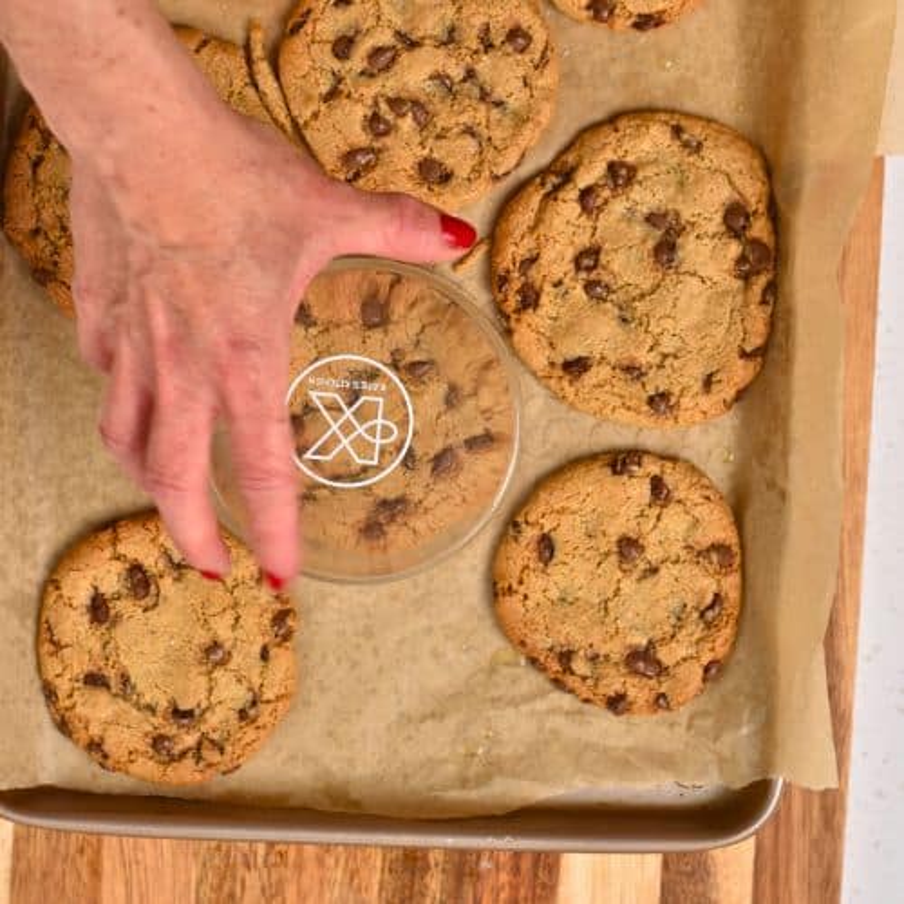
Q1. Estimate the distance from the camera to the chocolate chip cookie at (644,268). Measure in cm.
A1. The depth is 60.9 centimeters.

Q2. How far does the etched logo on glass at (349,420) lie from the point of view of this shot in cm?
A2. 60.3 centimeters or so.

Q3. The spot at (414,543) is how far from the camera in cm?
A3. 60.6 centimeters or so.

